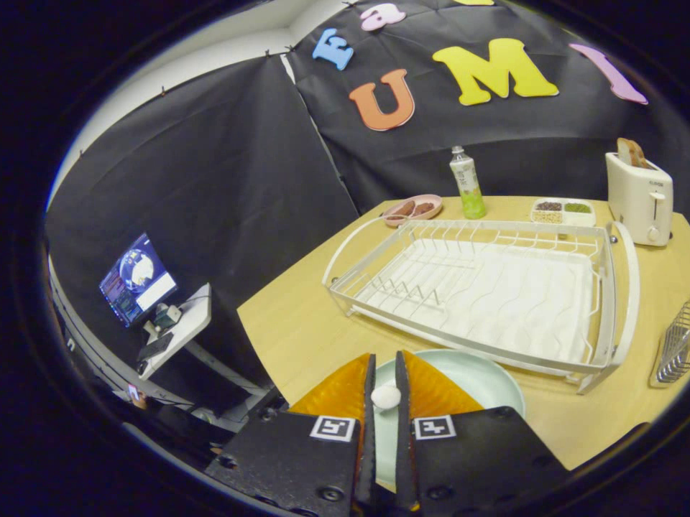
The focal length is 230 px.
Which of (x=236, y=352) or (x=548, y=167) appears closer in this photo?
(x=548, y=167)

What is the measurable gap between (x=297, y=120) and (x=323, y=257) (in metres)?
0.756

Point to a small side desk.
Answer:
(183, 331)

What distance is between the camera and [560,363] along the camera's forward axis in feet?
0.370

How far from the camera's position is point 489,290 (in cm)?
29.9

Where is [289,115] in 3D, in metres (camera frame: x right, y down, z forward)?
(-0.295, -0.740, 0.842)

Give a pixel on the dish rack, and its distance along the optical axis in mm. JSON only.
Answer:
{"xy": [497, 287], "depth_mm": 296}

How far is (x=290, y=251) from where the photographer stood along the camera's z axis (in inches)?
40.32

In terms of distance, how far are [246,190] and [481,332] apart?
956 millimetres

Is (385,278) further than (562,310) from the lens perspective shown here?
Yes

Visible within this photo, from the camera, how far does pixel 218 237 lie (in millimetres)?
855

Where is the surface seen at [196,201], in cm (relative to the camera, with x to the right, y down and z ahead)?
(-61.8, -26.2, 76.7)

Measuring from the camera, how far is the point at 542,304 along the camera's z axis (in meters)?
0.225

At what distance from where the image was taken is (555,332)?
0.180 metres

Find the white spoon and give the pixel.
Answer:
[385,396]

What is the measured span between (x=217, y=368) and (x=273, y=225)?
759mm

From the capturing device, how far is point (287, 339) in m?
0.418

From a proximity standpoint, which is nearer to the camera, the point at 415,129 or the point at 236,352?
the point at 415,129

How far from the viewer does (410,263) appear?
456 mm

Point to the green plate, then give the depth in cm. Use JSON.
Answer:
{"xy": [489, 378], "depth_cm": 17.4}

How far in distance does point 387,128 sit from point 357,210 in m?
0.509
